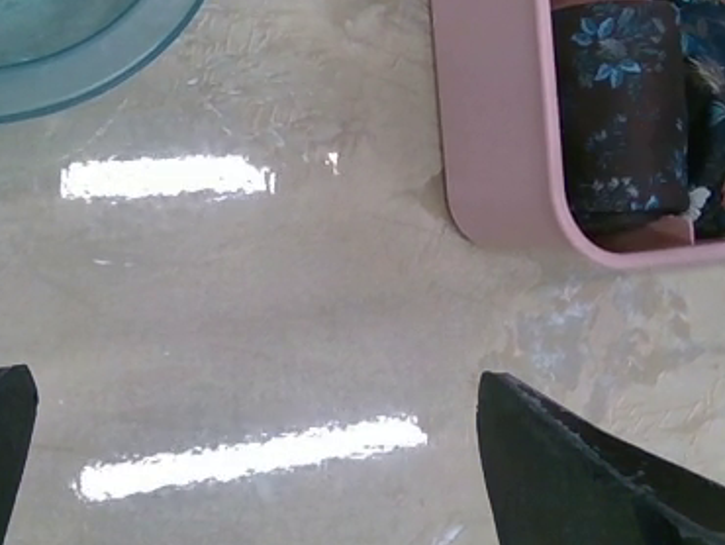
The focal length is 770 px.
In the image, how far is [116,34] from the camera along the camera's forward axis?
7.93 inches

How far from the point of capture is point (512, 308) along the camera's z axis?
1.137 ft

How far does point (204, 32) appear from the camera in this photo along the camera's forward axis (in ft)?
0.943

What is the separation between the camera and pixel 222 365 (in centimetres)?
29.0

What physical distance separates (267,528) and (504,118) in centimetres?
18.0

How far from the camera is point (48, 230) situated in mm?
263

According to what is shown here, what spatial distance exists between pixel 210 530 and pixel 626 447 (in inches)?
8.55

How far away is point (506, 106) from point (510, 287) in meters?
0.096

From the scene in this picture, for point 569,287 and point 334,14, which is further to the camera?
point 569,287

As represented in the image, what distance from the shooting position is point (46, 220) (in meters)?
0.263

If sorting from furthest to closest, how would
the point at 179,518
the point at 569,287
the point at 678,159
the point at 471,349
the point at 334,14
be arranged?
the point at 569,287 → the point at 471,349 → the point at 334,14 → the point at 179,518 → the point at 678,159

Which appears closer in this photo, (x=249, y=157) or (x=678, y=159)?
(x=678, y=159)

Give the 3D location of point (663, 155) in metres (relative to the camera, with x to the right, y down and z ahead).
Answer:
(0.095, -0.037, 0.251)

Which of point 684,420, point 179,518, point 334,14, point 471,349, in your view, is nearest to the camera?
point 179,518

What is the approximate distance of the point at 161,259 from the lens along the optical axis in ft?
0.921

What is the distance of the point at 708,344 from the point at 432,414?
0.159 metres

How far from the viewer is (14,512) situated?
25.9cm

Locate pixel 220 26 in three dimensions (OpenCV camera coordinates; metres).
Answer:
(-0.055, -0.095, 0.290)

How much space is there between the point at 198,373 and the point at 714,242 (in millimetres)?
195

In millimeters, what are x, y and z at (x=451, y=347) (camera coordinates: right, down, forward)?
(37, 32, 333)

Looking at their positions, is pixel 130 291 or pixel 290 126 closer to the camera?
pixel 130 291

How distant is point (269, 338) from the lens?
29.9 centimetres

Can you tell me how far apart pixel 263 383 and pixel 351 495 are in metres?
0.060
